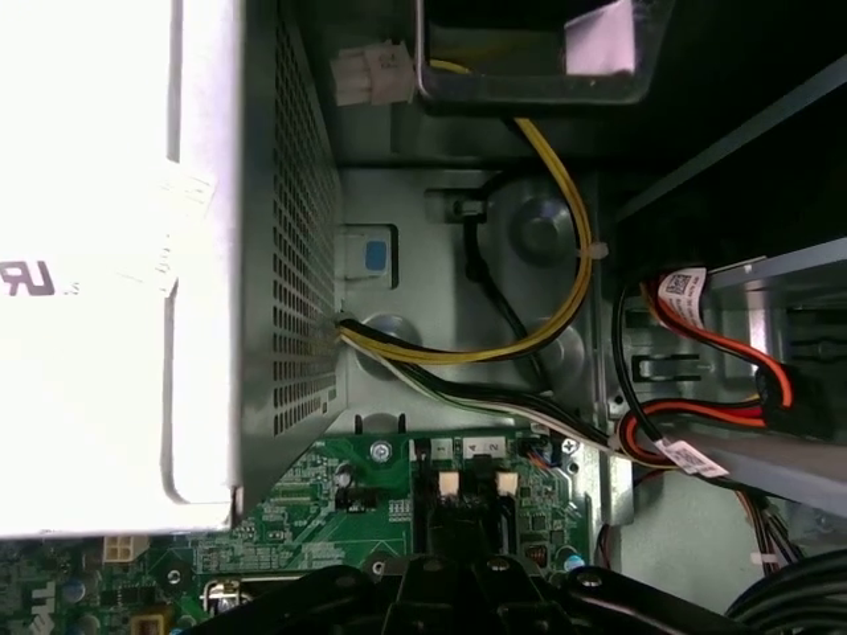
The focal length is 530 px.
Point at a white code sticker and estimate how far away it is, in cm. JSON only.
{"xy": [680, 290], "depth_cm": 15.3}
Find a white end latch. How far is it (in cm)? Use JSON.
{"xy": [375, 73], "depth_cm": 13.0}
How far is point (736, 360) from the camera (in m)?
0.22
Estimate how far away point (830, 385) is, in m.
0.22
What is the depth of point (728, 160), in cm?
14.3
